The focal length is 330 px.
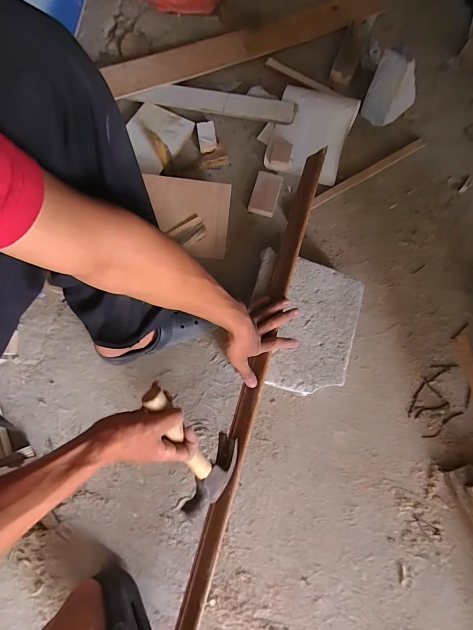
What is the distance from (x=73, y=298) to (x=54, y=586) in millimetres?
522

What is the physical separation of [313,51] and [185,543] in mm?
1158

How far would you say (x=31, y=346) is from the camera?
25.96 inches

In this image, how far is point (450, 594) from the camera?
0.569 m

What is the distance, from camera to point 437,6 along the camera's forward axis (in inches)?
36.31

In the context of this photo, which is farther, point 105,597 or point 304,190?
point 304,190

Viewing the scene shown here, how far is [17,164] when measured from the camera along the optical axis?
21.3 cm

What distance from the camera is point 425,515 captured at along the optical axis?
0.598 m

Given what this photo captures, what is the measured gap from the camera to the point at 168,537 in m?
0.589

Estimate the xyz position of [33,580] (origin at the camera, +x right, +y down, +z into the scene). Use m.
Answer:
(-0.356, 0.468, 0.574)

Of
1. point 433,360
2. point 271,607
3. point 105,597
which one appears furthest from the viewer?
point 433,360

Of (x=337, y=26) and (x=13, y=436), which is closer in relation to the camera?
(x=13, y=436)

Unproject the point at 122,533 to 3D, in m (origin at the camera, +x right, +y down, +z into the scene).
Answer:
(-0.207, 0.397, 0.593)

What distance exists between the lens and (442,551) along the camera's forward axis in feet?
1.919

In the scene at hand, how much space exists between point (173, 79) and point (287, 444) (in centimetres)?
86.9

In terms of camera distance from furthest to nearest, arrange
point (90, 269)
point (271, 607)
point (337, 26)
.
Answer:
point (337, 26) > point (271, 607) > point (90, 269)

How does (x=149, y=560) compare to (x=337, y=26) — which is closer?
(x=149, y=560)

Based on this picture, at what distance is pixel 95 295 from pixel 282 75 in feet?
2.351

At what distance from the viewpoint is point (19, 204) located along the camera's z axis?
8.32 inches

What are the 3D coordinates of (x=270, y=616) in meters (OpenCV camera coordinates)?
(0.058, 0.519, 0.561)

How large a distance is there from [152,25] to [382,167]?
672 millimetres

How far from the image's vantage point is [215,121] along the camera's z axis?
75.9 centimetres

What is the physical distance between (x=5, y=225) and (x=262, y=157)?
26.61 inches
